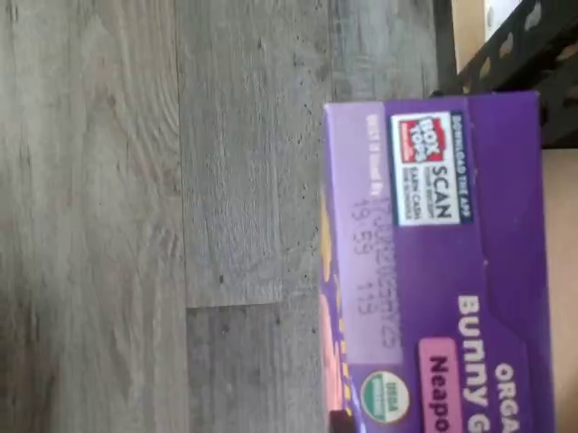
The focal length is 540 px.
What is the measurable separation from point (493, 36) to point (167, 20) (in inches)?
11.60

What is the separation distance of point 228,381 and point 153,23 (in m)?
0.33

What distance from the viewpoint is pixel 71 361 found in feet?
1.54

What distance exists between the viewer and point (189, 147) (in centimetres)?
49.6

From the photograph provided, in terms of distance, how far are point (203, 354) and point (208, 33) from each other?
0.29 metres

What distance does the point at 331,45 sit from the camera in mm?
512

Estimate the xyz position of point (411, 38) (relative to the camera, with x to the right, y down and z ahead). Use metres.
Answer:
(0.108, -0.178, 0.518)

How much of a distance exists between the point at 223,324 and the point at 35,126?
0.801 feet

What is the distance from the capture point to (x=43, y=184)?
0.49 m

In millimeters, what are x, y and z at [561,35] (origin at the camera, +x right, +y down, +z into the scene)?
(133, -96, 276)

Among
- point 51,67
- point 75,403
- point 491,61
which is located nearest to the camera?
point 491,61

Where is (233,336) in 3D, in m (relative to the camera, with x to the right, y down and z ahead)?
(-0.056, 0.096, 0.478)

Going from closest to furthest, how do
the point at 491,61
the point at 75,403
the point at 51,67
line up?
the point at 491,61 < the point at 75,403 < the point at 51,67

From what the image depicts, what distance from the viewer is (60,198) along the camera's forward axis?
486mm

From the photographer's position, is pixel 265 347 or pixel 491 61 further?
pixel 265 347

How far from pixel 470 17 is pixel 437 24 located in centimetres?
8.0

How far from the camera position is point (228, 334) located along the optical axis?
1.570 ft

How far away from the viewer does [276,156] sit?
1.634ft

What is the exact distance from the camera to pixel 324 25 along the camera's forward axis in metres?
0.51

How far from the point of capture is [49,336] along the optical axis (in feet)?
1.55

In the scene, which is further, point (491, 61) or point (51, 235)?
point (51, 235)

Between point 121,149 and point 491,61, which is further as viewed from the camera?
point 121,149

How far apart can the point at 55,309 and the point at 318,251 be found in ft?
0.77
